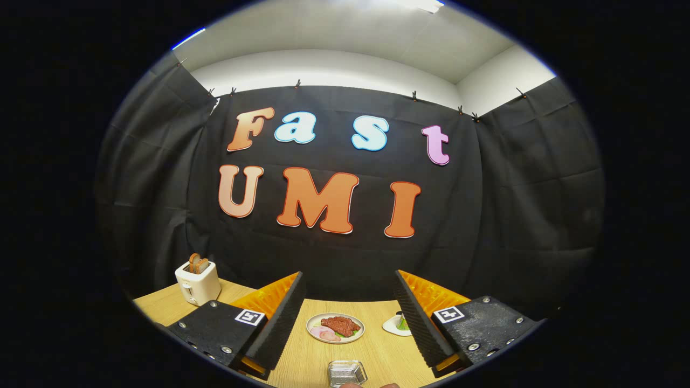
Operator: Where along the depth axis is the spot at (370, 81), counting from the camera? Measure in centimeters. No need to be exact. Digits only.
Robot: 103
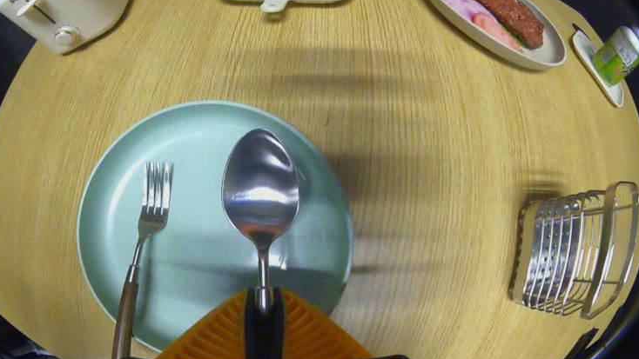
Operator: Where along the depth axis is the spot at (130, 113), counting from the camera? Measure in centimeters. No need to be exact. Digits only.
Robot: 23
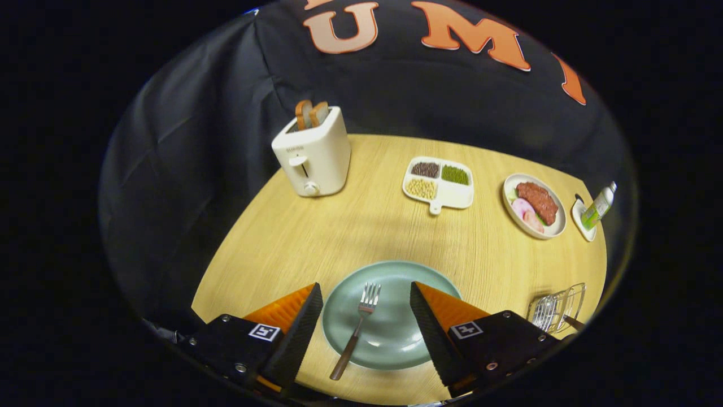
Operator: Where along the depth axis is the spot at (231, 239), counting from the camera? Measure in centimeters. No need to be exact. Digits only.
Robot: 36
